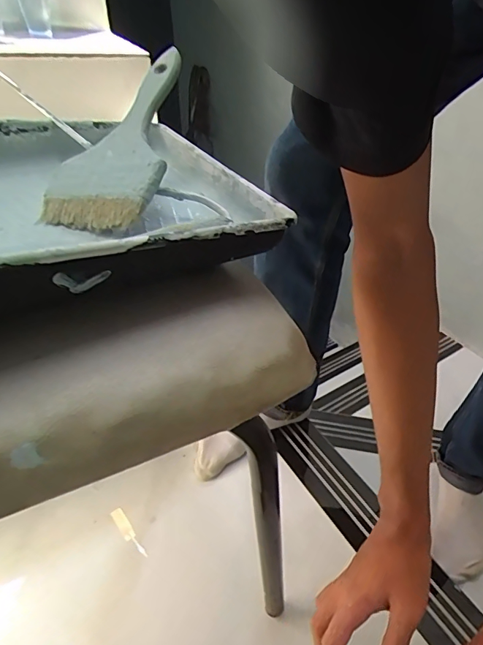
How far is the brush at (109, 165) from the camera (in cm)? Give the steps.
Opposite edges: (181, 64), (40, 219)
Actual span parallel to the image plane ~ 16.9 cm
Apparent span = sqrt((181 - 40)**2 + (219 - 64)**2) = 210 px
Focal length ~ 440 px
Depth = focal length * actual span / apparent span = 440 * 16.9 / 210 = 35.4 cm
